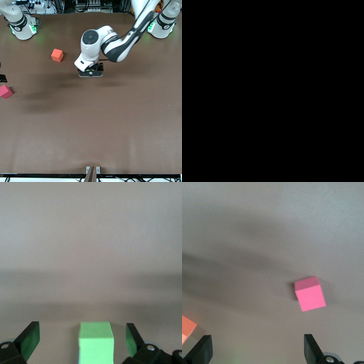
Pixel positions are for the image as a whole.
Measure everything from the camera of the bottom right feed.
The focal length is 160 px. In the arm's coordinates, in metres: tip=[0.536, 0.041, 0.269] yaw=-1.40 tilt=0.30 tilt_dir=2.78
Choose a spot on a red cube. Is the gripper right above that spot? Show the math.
Red cube: at (309, 294)
Where the gripper would land: (279, 264)
Gap right in the image ≈ 0.077 m
Gap up in the image ≈ -0.054 m
Image right, in the arm's axes = (cos(yaw), sin(yaw)) = (cos(-1.40), sin(-1.40)) = (0.170, -0.985)
Image up, in the arm's axes = (-sin(yaw), cos(yaw)) = (0.985, 0.170)
Move = gap right × image right + gap up × image up = 0.077 × (0.170, -0.985) + (-0.054) × (0.985, 0.170) = (-0.040, -0.085) m
Goal = tip + move = (0.536, 0.041) + (-0.040, -0.085) = (0.496, -0.044) m
Distance to move = √((-0.040)² + (-0.085)²) = 0.094 m
Lined up (within 0.02 m)? 0.094 ≥ 0.02, so no
